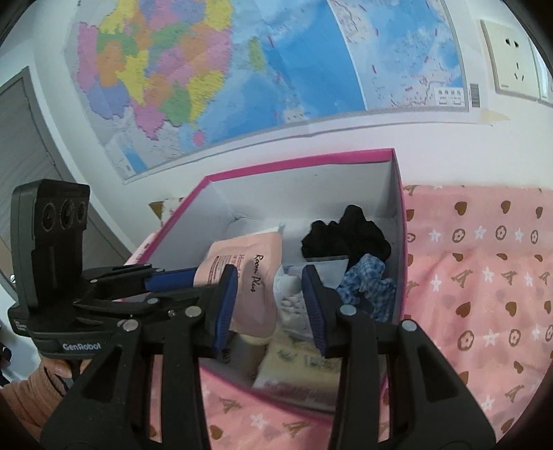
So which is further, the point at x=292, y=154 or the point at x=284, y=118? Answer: the point at x=292, y=154
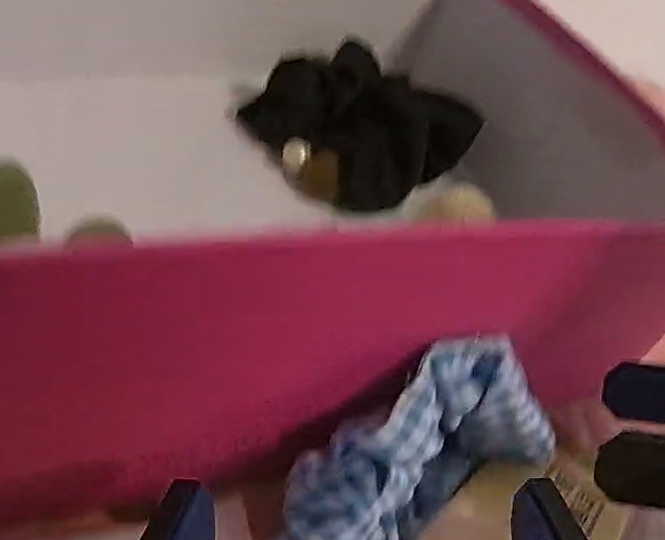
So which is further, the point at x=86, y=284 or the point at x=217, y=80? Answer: the point at x=217, y=80
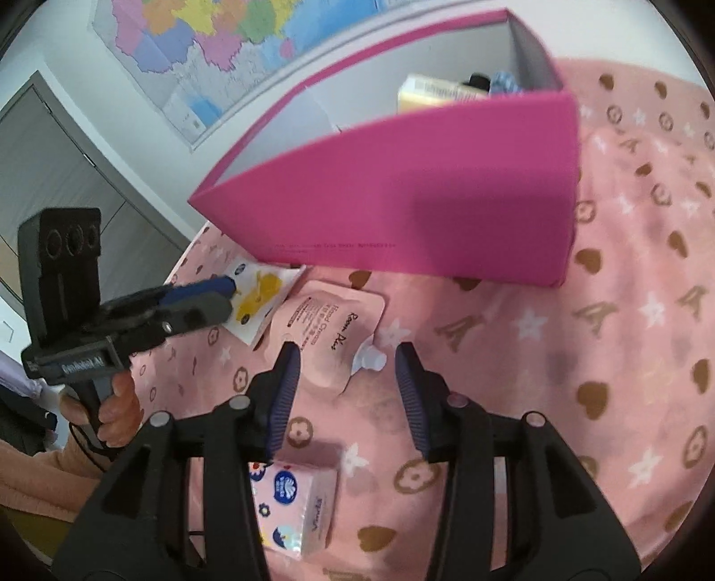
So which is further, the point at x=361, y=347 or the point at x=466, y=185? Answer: the point at x=361, y=347
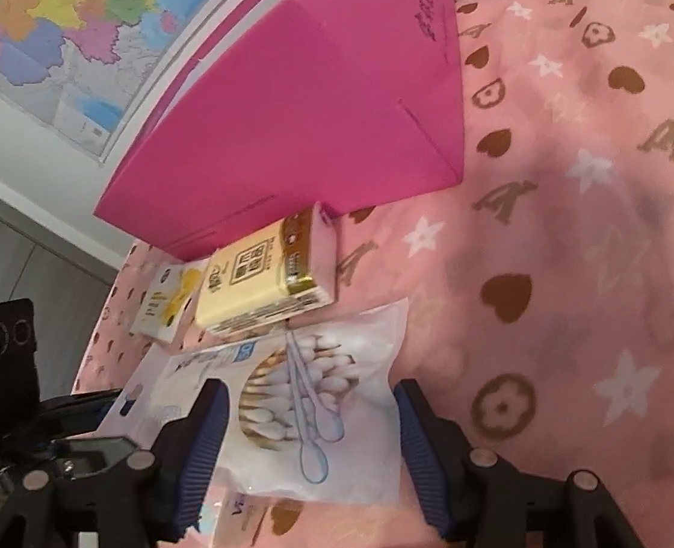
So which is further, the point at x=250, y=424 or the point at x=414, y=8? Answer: the point at x=414, y=8
